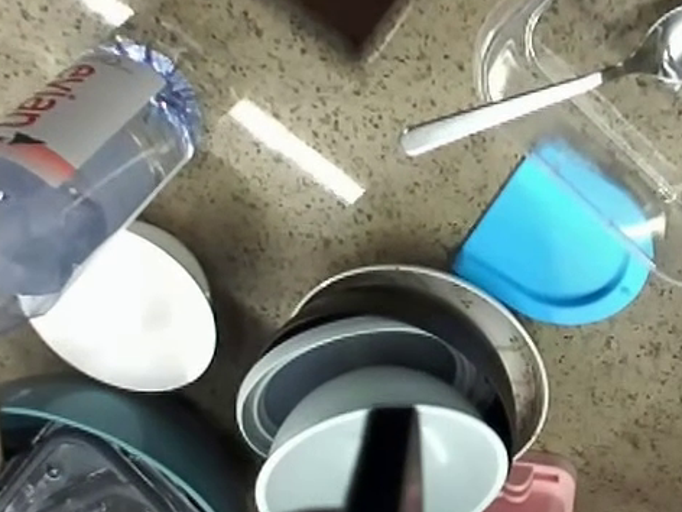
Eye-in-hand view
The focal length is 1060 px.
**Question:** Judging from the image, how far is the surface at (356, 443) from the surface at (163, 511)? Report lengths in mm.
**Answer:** About 155 millimeters apart.

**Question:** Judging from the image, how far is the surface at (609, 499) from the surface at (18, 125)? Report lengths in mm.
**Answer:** About 453 millimeters apart.

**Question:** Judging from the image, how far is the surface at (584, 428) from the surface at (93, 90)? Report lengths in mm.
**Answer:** About 371 millimeters apart.

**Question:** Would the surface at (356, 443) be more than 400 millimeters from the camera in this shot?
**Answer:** yep

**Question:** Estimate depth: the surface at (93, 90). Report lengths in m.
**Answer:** 0.588 meters or so.

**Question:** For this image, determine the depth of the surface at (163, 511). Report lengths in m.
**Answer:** Depth: 0.699 meters.

